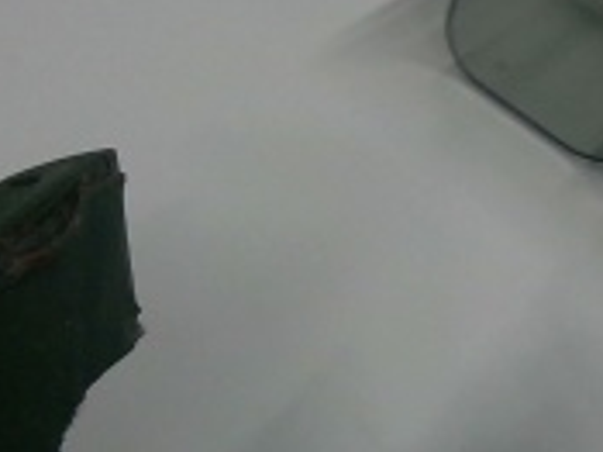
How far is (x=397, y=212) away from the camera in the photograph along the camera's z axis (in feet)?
0.55

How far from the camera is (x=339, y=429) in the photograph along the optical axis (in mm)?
136

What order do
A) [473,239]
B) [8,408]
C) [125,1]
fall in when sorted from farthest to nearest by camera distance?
[125,1], [473,239], [8,408]

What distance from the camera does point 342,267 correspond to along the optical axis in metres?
0.16

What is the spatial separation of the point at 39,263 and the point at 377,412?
0.08 m

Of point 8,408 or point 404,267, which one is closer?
point 8,408

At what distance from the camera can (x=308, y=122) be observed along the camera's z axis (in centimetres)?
18.0

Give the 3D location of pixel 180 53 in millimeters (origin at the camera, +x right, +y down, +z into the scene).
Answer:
(-29, -43, 189)

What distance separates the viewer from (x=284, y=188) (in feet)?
0.55

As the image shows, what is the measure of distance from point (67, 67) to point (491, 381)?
11.8 centimetres

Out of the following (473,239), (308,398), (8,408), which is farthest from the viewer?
(473,239)

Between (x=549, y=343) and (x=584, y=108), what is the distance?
0.200 ft

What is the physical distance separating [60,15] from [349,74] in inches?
2.83

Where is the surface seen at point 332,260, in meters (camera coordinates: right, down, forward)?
(0.007, 0.007, 0.158)

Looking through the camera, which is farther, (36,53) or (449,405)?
(36,53)

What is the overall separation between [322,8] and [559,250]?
95mm

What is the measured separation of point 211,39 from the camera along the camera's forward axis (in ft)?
0.63

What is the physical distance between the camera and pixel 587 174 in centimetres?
18.2

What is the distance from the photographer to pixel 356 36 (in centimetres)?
20.2

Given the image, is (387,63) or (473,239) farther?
(387,63)

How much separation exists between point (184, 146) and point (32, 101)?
3.4 centimetres

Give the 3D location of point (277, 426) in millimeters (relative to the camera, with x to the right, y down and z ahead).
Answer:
(-3, 34, 136)

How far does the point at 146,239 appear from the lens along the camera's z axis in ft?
0.51
